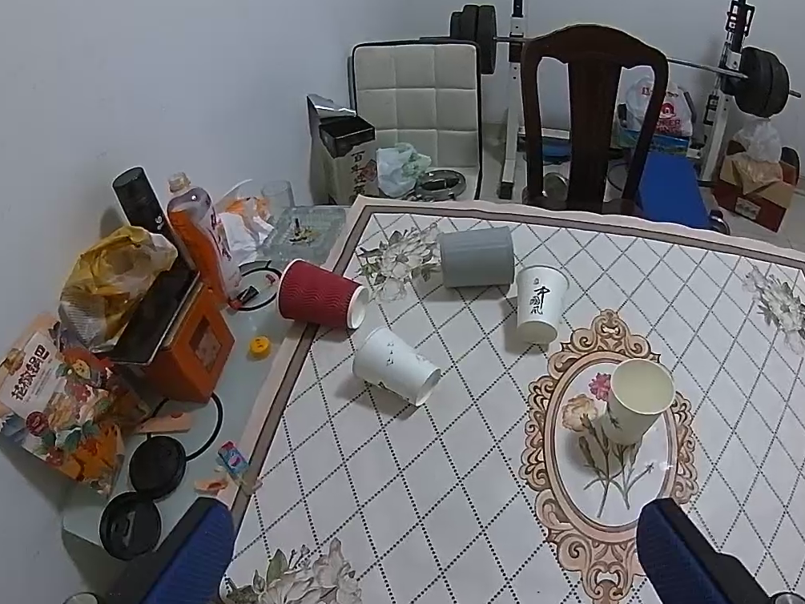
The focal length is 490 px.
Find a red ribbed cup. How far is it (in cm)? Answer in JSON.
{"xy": [319, 302], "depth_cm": 65.1}
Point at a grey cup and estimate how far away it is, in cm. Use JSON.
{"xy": [475, 259], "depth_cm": 67.7}
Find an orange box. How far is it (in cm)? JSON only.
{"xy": [193, 345], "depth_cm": 58.9}
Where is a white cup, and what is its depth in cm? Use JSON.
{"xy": [393, 368], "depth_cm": 57.6}
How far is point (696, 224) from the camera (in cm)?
162.4
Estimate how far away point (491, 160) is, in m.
2.320
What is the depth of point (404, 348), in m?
0.588
